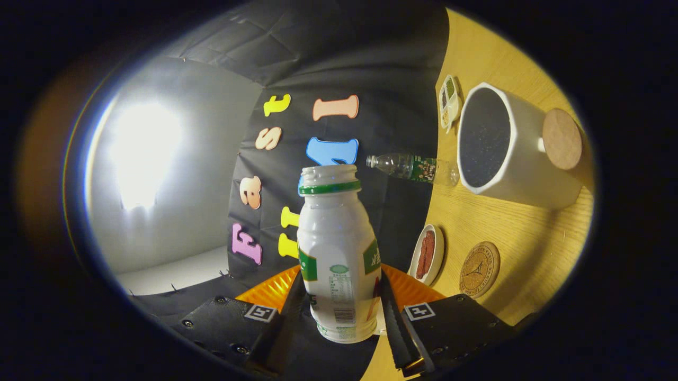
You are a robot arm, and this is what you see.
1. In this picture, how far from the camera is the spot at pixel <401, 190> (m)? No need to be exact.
about 0.73 m
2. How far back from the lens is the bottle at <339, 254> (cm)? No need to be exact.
about 9 cm
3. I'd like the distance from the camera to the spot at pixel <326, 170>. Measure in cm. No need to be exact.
about 9 cm
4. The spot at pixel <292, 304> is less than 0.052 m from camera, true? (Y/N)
N
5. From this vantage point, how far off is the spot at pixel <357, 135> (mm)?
about 820 mm
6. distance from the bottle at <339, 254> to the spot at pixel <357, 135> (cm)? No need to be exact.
about 83 cm
